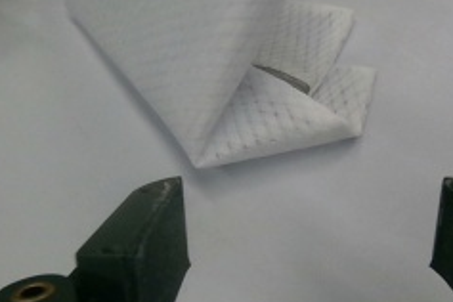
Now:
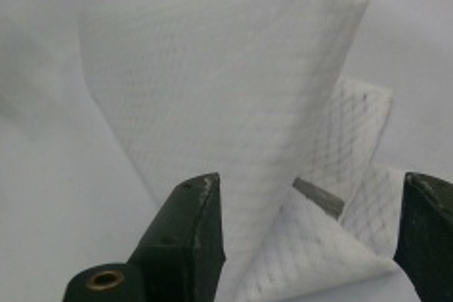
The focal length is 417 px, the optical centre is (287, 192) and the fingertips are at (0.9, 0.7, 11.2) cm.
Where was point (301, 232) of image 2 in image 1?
[269, 98]
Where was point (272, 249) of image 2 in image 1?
[241, 112]
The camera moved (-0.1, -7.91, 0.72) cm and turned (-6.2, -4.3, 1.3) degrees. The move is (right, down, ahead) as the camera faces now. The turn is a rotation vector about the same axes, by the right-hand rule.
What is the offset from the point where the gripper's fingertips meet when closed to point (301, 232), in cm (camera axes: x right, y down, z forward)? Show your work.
Same point in image 1: (269, 98)
Lens distortion: small
Without the rotation = (269, 98) rotated by (6.2, 4.3, -1.3) degrees = (298, 49)
Parallax in y = 49 − 232 = -183 px
Pixels from centre = 49 − 192 = -143 px
Depth = (focal length × move down − pixels from centre × move ahead) / parallax = (417 × (-7.91) − (-143) × 0.72) / (-183) = (-3298.47 − (-102.96)) / (-183) = -3195.51 / (-183) = 17.5 cm
Right of the camera = (x − centre x) × depth / focal length = (301 − 287) × 17.5 / 417 = 0.6 cm
Down from the camera = (y − centre y) × depth / focal length = (232 − 192) × 17.5 / 417 = 1.7 cm
From the fingertips = (right, down, depth) − fingertips = (0.6, 1.7, 17.5) − (0.9, 0.7, 11.2) = (-0.3, 1.0, 6.3) cm
Between the fingers? no
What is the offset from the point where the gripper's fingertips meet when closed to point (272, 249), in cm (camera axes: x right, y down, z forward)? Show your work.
Same point in image 1: (241, 112)
Lens distortion: small
Without the rotation = (241, 112) rotated by (6.2, 4.3, -1.3) degrees = (269, 65)
Parallax in y = 65 − 249 = -184 px
Pixels from centre = 65 − 192 = -127 px
Depth = (focal length × move down − pixels from centre × move ahead) / parallax = (417 × (-7.91) − (-127) × 0.72) / (-184) = (-3298.47 − (-91.44)) / (-184) = -3207.03 / (-184) = 17.4 cm
Right of the camera = (x − centre x) × depth / focal length = (272 − 287) × 17.4 / 417 = -0.6 cm
Down from the camera = (y − centre y) × depth / focal length = (249 − 192) × 17.4 / 417 = 2.4 cm
From the fingertips = (right, down, depth) − fingertips = (-0.6, 2.4, 17.4) − (0.9, 0.7, 11.2) = (-1.5, 1.7, 6.2) cm
Between the fingers? no
